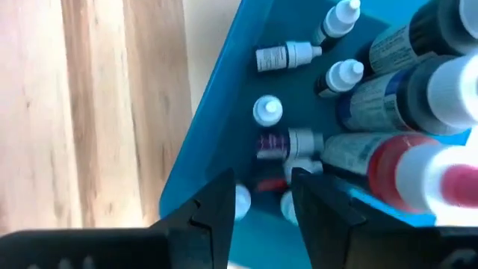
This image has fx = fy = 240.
In this photo, with respect to the white-capped bottle seen at (342, 77), does the white cap seen at (452, 92) appear left or right?

Right.

Would the gripper's fingertips be short of the white-capped bottle seen at (342, 77) after a 0.065 m push forward?

No.

In camera depth, does carrying the white cap seen at (452, 92) to the white-capped bottle seen at (342, 77) take it farther from the lens or closer to the lens?

Farther.

